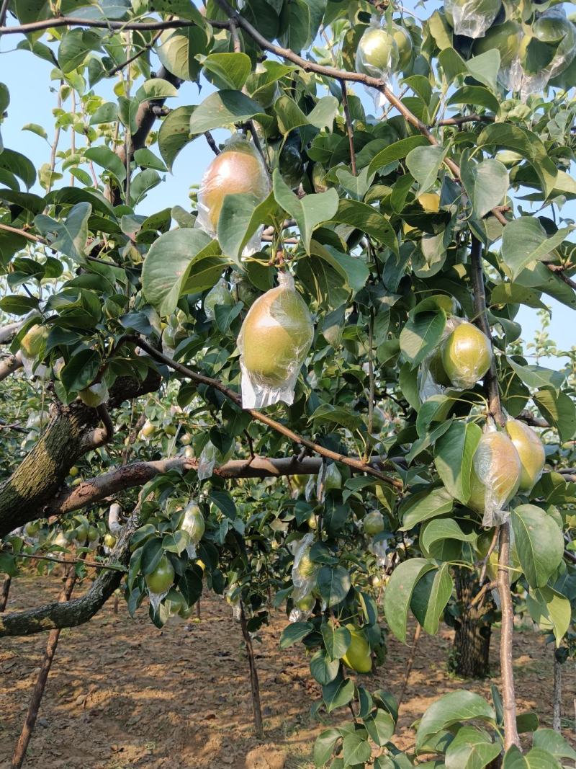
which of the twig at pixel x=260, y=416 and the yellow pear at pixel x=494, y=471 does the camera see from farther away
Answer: the twig
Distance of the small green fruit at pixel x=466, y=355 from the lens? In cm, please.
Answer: ~87.8 cm
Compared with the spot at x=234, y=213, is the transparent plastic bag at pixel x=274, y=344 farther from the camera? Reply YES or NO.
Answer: YES
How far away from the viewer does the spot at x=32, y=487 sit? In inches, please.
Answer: ~68.6 in
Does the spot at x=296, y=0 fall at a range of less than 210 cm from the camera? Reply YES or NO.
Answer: YES
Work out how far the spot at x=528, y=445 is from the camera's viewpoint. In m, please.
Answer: ~0.904 m
